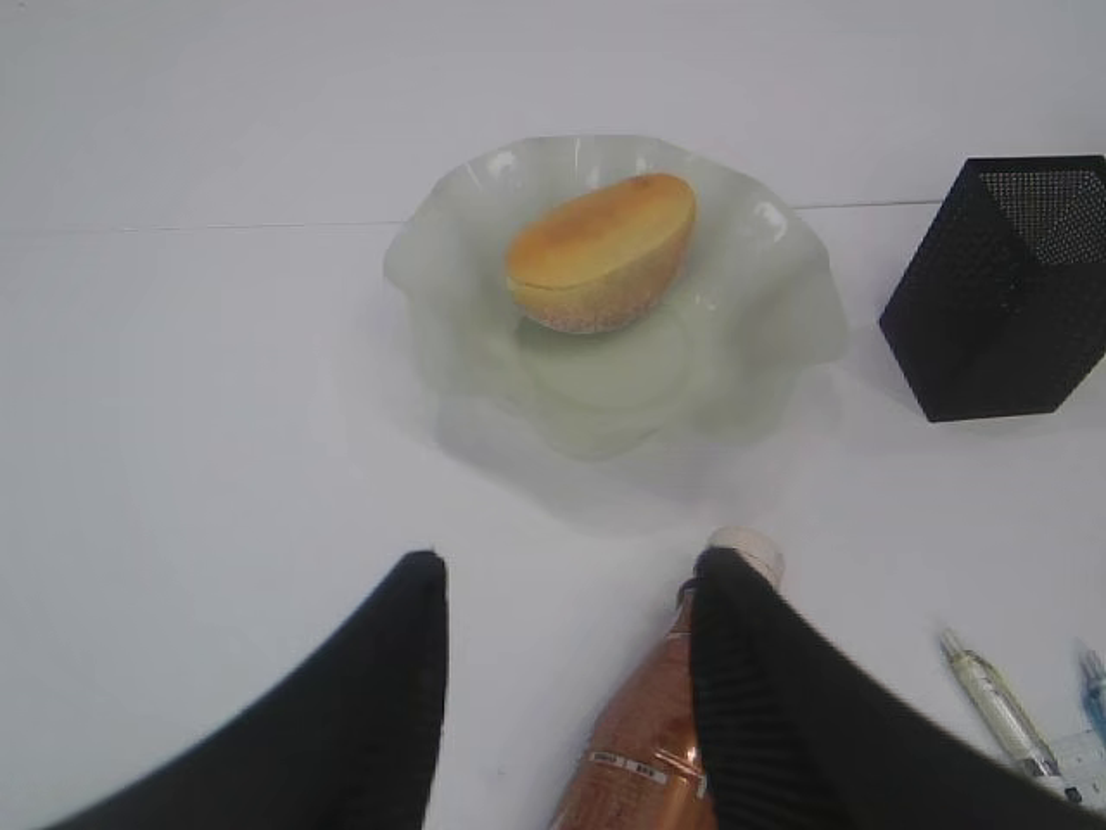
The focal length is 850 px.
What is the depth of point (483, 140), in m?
0.55
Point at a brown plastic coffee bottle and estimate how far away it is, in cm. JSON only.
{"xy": [640, 778], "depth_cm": 26.0}
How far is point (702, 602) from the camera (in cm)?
10.9
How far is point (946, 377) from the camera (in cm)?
41.4
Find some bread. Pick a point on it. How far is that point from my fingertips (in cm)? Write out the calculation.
Where the fingertips would meet: pixel (570, 610), depth ≈ 12.0 cm
Bread: pixel (597, 260), depth ≈ 40.1 cm
Forward = object depth − fingertip depth = 40.1 − 12.0 = 28.1 cm
Right of the fingertips ≈ 1.8 cm
Down from the fingertips ≈ -9.2 cm
Total distance = √(forward² + right² + down²) = √(28.1² + 1.8² + (-9.2)²) = 29.6 cm
